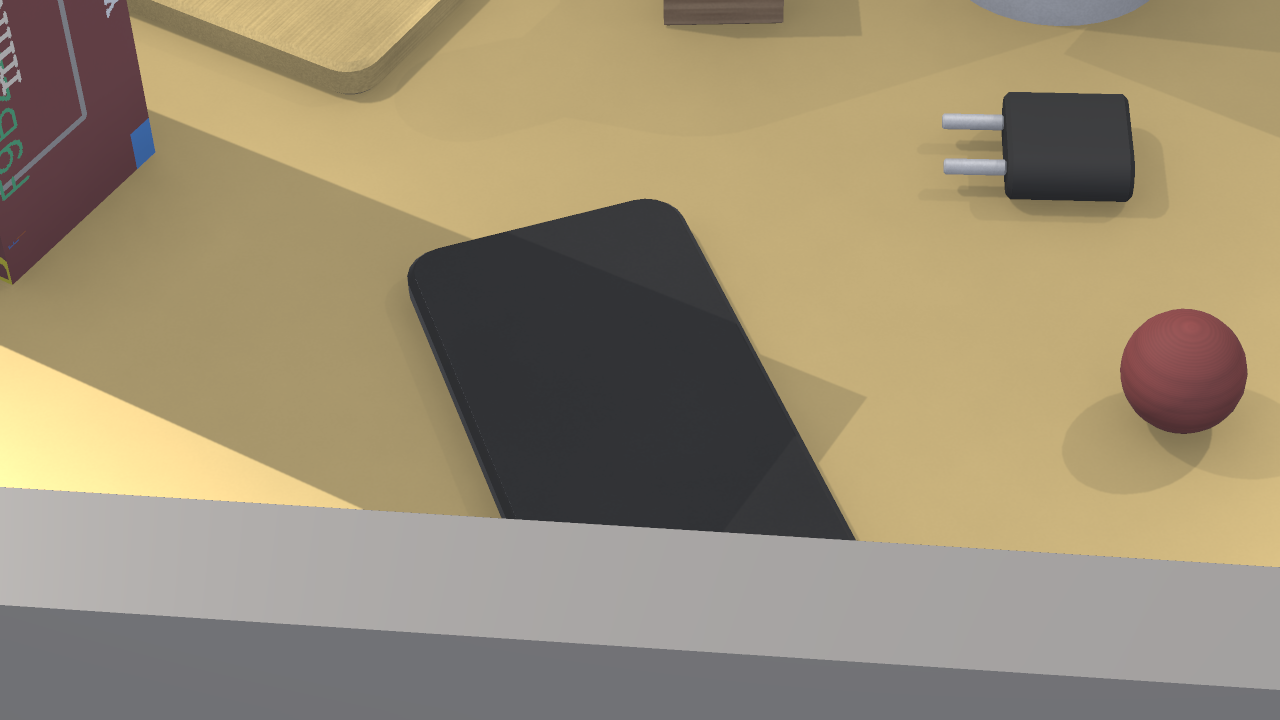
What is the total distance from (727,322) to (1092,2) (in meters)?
0.171

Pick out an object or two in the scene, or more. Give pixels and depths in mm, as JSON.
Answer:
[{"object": "ball", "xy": [1183, 371], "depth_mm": 668}]

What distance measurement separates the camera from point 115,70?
0.741 m

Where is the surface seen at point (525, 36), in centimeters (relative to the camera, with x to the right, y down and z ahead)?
(-3.4, -9.5, 80.7)

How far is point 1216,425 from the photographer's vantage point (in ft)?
2.270

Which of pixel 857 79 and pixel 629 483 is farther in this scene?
pixel 857 79

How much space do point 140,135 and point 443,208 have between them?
0.088m

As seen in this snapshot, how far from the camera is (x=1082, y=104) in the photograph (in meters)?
0.757

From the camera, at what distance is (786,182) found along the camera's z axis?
2.492ft

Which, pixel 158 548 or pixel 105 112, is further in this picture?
pixel 105 112

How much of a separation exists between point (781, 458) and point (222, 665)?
0.332 meters

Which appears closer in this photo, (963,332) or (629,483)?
(629,483)

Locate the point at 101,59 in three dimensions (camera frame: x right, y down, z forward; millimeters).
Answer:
(-144, -80, 734)

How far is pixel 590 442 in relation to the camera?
2.232 ft

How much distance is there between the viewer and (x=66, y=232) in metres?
0.748

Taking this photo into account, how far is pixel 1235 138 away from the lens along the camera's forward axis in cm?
76.9

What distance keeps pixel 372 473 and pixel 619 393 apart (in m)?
0.065

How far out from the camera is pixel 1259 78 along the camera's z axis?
0.787m
